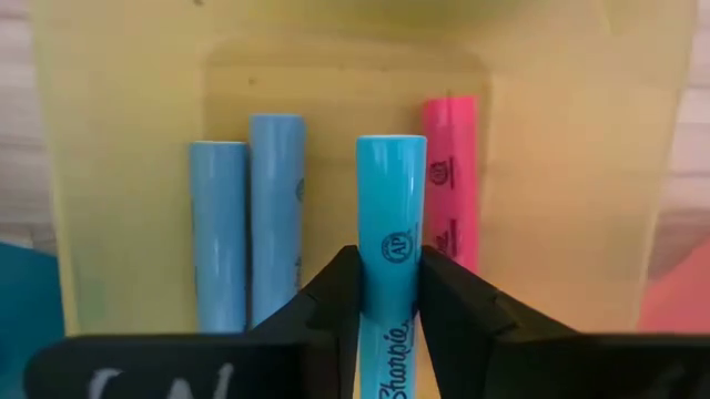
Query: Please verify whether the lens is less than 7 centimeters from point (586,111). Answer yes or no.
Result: no
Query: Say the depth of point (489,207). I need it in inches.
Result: approx. 5.6 inches
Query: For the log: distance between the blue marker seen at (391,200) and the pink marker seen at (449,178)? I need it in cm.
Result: approx. 4.1 centimeters
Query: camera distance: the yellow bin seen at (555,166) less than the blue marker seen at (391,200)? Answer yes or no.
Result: no
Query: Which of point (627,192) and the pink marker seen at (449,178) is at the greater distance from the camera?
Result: point (627,192)
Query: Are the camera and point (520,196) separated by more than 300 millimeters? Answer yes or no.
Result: no
